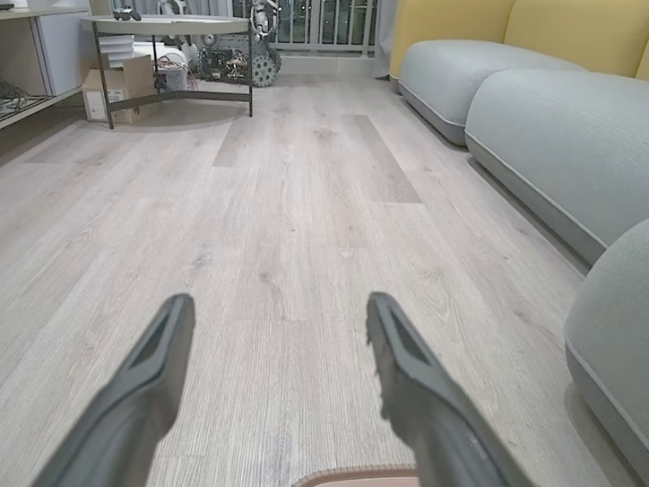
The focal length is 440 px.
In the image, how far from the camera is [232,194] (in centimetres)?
145.9

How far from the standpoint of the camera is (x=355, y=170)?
1729 millimetres

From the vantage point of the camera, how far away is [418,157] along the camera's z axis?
6.254ft

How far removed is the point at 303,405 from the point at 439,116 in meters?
1.716

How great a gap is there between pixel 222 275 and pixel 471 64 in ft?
4.898

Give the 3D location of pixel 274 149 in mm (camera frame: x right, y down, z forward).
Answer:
(-222, -412, 1915)

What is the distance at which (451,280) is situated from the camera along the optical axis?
1074 millimetres

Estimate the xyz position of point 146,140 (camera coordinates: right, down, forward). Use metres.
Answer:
(-0.815, -0.472, 1.952)

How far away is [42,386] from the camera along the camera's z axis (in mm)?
703

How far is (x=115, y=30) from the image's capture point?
6.328 ft

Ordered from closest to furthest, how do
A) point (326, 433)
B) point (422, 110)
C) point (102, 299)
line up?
point (326, 433) < point (102, 299) < point (422, 110)

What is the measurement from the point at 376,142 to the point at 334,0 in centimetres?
241.7

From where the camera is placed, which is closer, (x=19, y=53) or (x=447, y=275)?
(x=447, y=275)

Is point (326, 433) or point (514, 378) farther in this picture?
point (514, 378)

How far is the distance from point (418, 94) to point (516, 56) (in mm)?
563

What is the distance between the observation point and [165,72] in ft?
8.783

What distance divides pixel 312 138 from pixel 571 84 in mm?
1076

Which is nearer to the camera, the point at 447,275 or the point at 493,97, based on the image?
the point at 447,275

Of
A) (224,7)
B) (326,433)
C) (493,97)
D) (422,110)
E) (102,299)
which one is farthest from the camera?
(224,7)

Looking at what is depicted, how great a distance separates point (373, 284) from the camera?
1037 millimetres

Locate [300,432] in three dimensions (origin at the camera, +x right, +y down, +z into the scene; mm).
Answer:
(-38, 291, 665)

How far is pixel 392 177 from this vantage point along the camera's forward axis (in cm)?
167.4

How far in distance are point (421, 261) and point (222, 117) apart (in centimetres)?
163.4
